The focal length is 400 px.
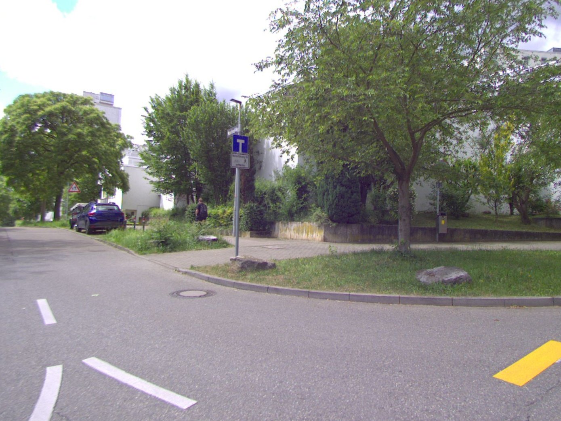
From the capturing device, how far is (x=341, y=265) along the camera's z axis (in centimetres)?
914

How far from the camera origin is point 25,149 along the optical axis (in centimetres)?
3221

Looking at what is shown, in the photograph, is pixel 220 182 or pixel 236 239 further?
pixel 220 182

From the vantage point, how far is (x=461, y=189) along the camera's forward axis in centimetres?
1894

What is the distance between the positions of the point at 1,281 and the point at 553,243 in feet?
58.2

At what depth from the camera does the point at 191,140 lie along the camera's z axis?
22.5m

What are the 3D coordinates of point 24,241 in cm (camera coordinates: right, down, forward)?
(-972, 114, 1533)

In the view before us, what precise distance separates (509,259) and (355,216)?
21.3 ft

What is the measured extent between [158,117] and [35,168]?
1147 cm

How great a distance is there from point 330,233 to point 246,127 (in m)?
8.19

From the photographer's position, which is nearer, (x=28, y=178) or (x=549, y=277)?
(x=549, y=277)

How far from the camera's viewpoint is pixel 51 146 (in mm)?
35944

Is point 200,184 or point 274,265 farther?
point 200,184

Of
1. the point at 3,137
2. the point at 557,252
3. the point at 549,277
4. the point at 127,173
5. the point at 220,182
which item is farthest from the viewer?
the point at 127,173

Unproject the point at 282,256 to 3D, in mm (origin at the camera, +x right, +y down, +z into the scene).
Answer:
(56, 1278, 11560)

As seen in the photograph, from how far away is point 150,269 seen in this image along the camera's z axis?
9395mm

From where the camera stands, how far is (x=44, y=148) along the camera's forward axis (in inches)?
1389

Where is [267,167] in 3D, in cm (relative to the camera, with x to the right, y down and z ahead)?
(-83, -252, 2459)

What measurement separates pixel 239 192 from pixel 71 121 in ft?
75.3

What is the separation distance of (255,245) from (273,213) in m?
4.81

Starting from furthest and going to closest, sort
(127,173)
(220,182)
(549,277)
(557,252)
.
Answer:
(127,173) > (220,182) > (557,252) > (549,277)

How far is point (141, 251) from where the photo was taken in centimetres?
1230

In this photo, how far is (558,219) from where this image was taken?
61.6ft
